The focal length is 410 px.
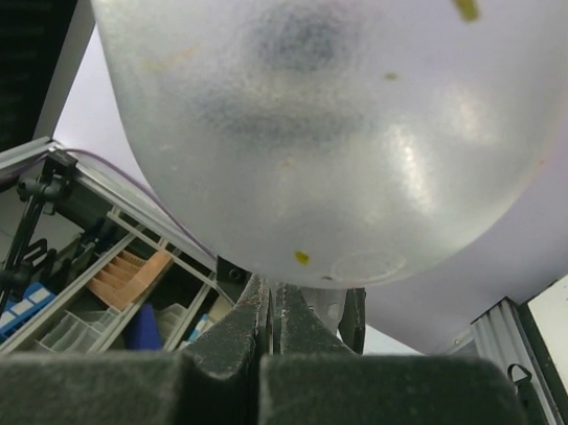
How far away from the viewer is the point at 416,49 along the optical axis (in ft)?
0.24

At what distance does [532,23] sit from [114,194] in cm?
88.1

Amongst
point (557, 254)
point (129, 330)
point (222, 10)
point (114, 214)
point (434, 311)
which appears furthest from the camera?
point (114, 214)

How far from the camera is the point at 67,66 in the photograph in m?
2.21

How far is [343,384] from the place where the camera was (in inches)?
1.25

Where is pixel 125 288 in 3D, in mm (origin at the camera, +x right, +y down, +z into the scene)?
(-875, 421, 2266)

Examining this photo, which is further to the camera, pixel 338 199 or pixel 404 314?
pixel 404 314

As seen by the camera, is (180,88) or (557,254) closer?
(180,88)

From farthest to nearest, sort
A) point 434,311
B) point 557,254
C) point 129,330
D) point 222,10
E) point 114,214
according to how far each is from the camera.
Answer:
point 114,214 → point 129,330 → point 434,311 → point 557,254 → point 222,10

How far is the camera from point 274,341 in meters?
0.09

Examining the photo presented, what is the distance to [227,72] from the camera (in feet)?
0.26

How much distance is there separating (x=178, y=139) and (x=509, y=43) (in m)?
0.07

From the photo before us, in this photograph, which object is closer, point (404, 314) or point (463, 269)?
point (463, 269)

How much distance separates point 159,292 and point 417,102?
2.52m

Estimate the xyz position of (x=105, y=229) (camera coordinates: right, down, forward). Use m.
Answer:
(-1.182, 0.112, 2.734)

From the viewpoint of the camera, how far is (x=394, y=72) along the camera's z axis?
75 mm

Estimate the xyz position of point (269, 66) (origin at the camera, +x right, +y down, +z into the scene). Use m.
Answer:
(-0.003, -0.027, 0.076)

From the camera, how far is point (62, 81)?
7.325 ft

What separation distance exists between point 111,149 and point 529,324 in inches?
33.39

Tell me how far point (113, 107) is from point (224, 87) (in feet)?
2.59

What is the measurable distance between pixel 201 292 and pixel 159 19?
2.52m

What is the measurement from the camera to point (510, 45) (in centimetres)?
7.5

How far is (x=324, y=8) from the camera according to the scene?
0.232 feet
